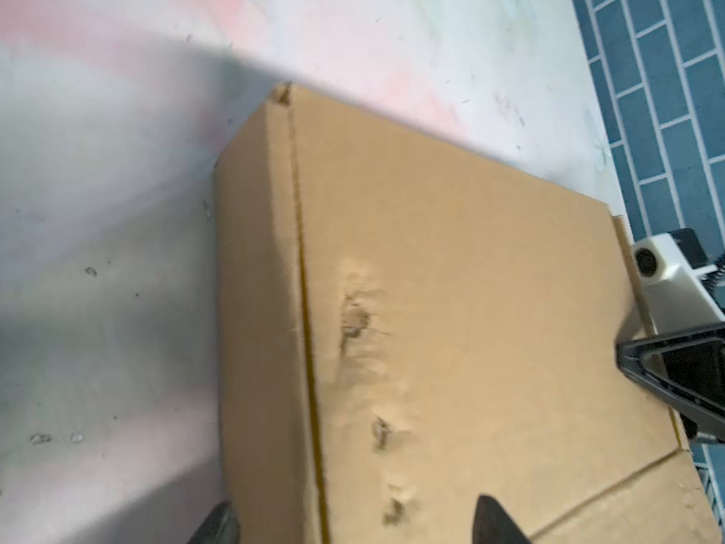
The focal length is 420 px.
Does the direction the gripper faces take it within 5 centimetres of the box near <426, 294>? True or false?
true
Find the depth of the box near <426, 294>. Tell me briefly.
Close to 16.8 centimetres.
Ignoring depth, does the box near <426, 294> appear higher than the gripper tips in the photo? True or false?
True.
